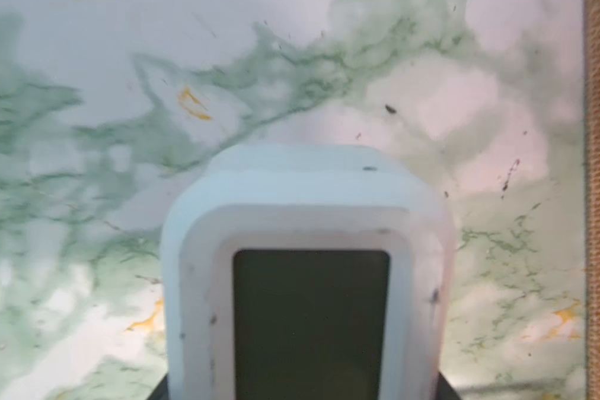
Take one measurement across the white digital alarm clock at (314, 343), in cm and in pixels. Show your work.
Actual span ≈ 5.0 cm
Opposite edges: (167, 343), (440, 343)
Span in pixels = 440 - 167 = 273 px
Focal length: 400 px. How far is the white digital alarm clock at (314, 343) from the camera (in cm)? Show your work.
Depth = focal length × actual span / span in pixels = 400 × 5.0 / 273 = 7.3 cm
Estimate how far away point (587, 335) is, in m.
0.164
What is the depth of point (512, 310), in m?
0.156
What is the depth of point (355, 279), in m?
0.071
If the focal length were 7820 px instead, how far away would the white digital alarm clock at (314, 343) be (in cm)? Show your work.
Depth = focal length × actual span / span in pixels = 7820 × 5.0 / 273 = 143.2 cm
